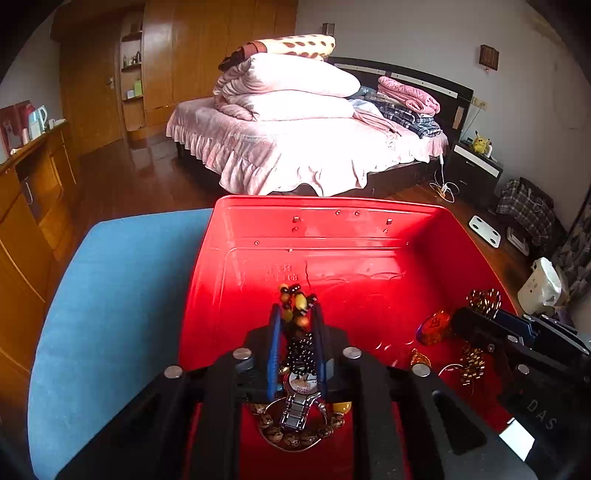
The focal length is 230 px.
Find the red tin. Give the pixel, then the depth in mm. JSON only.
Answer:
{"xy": [369, 229], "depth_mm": 240}

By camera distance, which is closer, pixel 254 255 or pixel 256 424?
pixel 256 424

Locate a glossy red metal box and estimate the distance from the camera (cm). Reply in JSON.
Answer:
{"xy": [332, 229], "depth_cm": 23.5}

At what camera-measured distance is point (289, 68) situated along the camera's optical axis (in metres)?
0.721

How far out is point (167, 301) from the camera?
187mm

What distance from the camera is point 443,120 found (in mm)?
1612

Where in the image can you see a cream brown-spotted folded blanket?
(296,43)

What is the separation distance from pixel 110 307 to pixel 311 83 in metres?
1.084

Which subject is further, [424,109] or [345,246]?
[424,109]

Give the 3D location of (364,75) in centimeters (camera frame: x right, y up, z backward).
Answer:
(82.2, 208.7, -200.5)

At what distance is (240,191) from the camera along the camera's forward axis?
87.2 centimetres

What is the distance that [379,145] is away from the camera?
39.98 inches

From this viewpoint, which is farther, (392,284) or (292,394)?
(392,284)

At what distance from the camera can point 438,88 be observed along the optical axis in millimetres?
1476

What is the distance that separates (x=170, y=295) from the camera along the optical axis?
7.59 inches

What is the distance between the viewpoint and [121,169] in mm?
1680

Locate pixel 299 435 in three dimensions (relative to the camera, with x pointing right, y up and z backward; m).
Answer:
(0.002, -0.120, -0.113)

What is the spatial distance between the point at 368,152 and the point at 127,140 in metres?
3.240

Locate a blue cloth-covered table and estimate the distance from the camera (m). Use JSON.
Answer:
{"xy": [111, 295], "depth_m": 0.179}

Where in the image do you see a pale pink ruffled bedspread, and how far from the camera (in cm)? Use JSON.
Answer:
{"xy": [296, 155], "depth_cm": 76.3}

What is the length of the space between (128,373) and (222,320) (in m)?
0.102

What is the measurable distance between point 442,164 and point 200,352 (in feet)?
6.972
